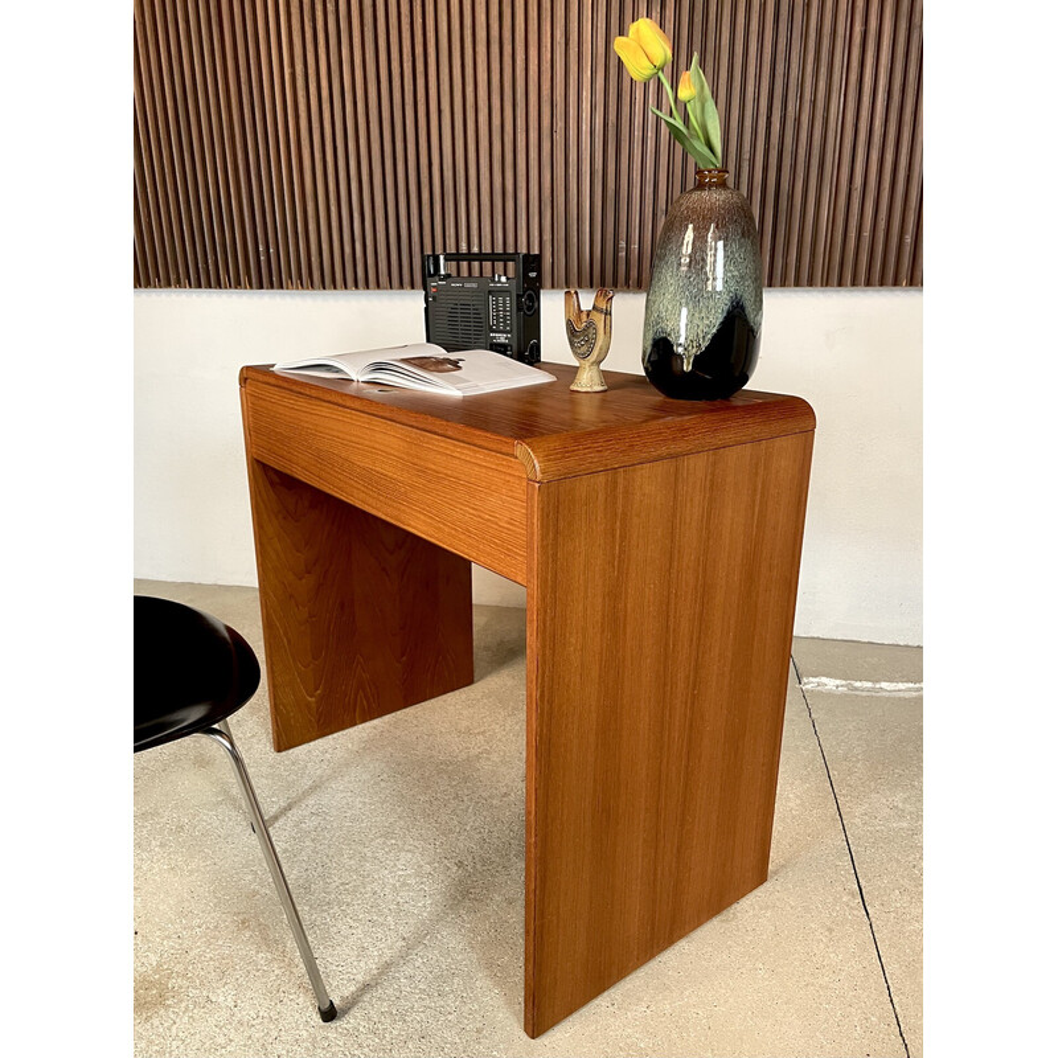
Question: For the vintage portable radio, is its width over 0.26 m? True or false?
Answer: False.

Question: what is distance of the open magazine to the camera
Answer: 1.97 m.

Question: Which would need a longer box to fit in, the glazed vase at x=704, y=294 or the open magazine?
Answer: The open magazine.

